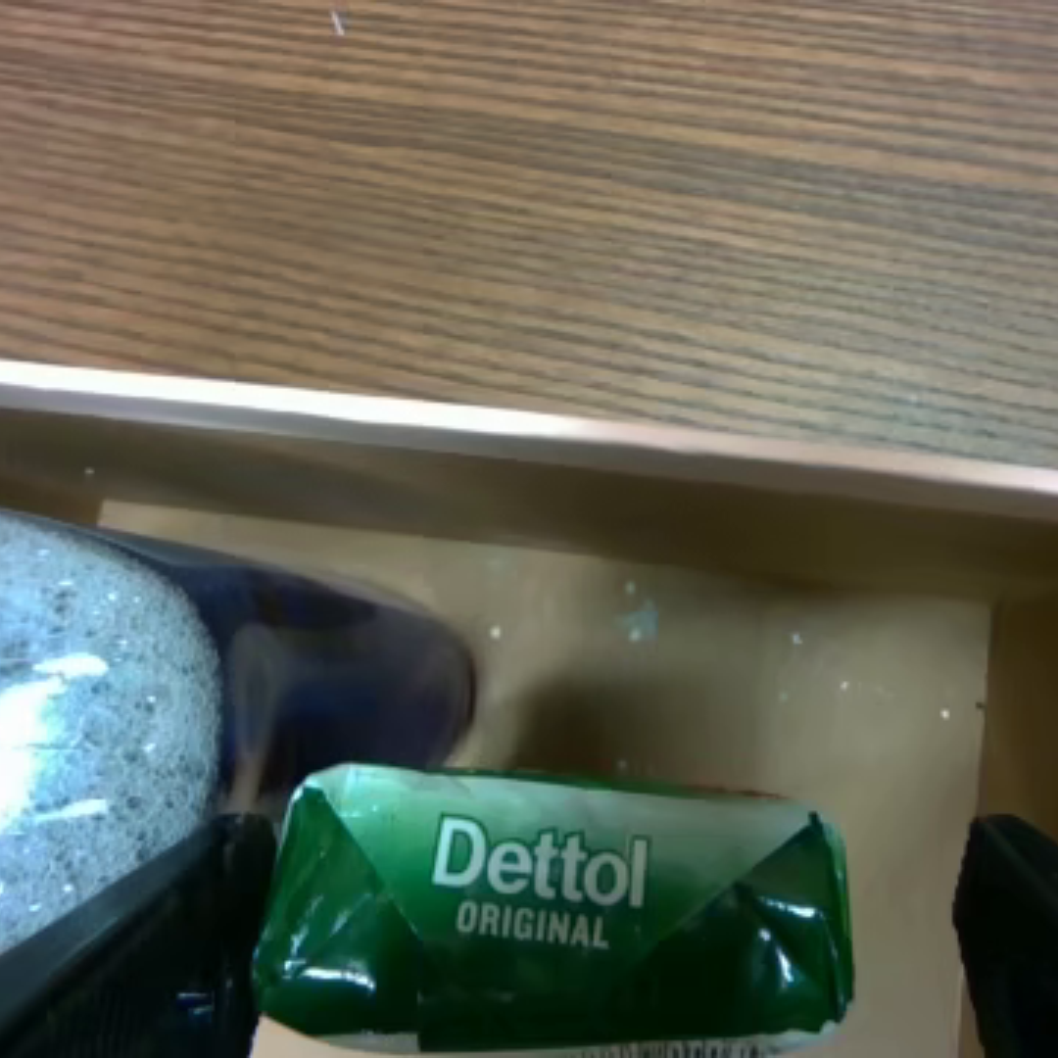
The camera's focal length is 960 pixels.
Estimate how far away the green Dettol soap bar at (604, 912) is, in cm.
8.3
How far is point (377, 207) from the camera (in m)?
0.205
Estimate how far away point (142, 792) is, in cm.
9.2
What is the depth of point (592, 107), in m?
0.202
